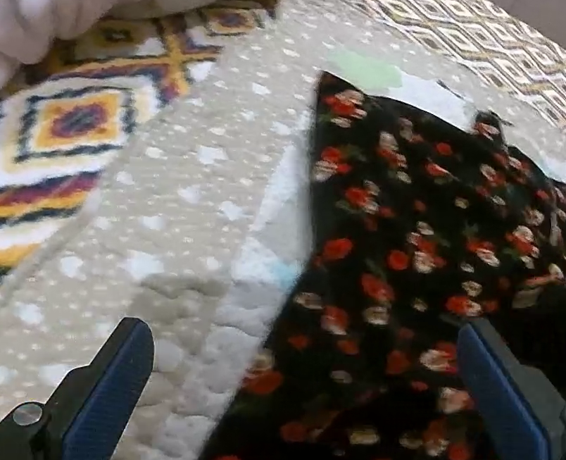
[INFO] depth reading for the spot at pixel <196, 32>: 39 centimetres.
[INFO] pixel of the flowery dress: <401, 282>
